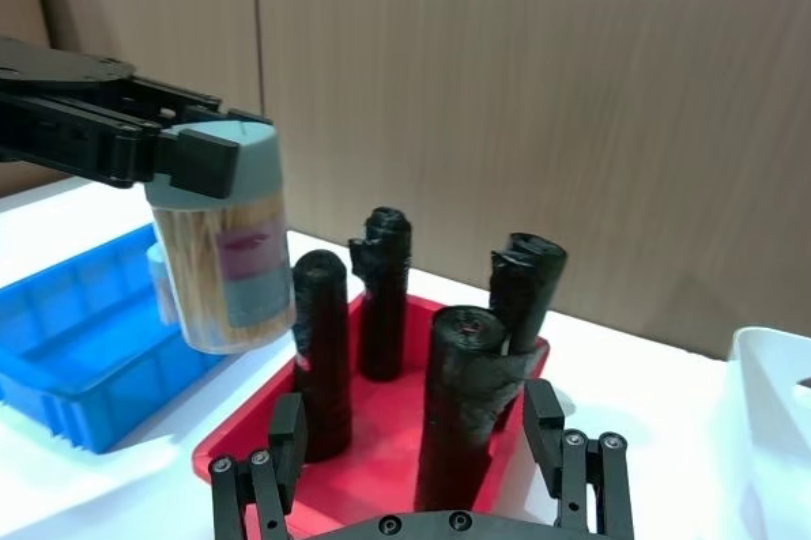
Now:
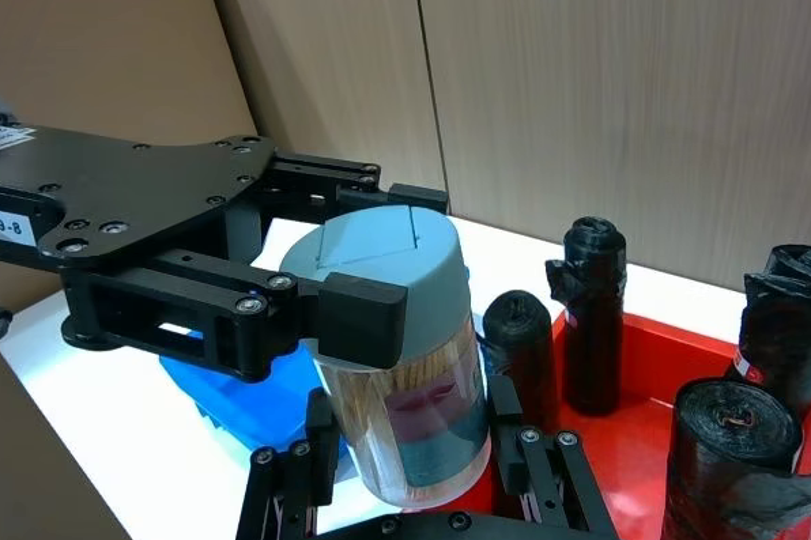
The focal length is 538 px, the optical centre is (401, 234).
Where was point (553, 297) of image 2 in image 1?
[353, 272]
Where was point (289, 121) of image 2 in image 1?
hidden
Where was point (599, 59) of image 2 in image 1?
[406, 94]
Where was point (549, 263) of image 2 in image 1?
[351, 241]
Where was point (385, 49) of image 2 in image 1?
[221, 60]
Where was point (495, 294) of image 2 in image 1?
hidden
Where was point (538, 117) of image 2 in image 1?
[354, 138]
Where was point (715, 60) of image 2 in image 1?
[488, 107]
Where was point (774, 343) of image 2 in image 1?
[508, 302]
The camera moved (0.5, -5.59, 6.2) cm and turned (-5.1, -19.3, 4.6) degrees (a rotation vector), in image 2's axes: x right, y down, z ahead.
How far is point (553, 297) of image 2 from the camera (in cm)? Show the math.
Same point in image 1: (353, 272)
Lens distortion: small
Without the rotation = (353, 272) rotated by (5.1, 19.3, -4.6) degrees = (538, 220)
Disparity in y = 220 − 297 = -77 px
Pixels from centre = 220 − 234 = -14 px
Depth = (focal length × move down − pixels from centre × move ahead) / disparity = (538 × (-5.59) − (-14) × 6.2) / (-77) = (-3007.42 − (-86.8)) / (-77) = -2920.62 / (-77) = 37.9 cm
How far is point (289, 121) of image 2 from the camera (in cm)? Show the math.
Same point in image 1: hidden, so can't triangulate
Depth by eye ≈ 89.6 cm
